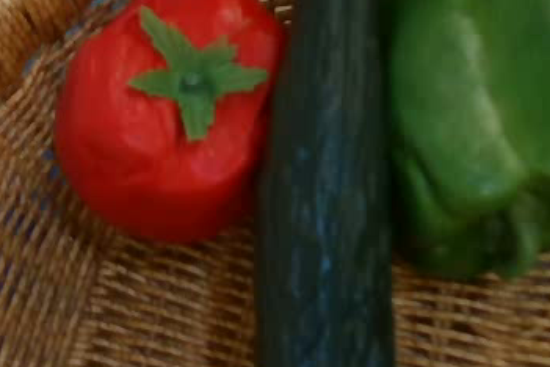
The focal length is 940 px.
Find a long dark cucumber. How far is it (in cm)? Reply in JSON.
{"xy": [326, 267], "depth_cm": 22.6}
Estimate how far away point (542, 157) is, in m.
0.24
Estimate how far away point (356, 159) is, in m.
0.23
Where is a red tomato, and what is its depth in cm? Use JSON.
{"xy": [160, 118], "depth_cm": 25.3}
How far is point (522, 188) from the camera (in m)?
0.24
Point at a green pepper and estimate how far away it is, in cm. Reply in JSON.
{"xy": [503, 134], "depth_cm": 24.0}
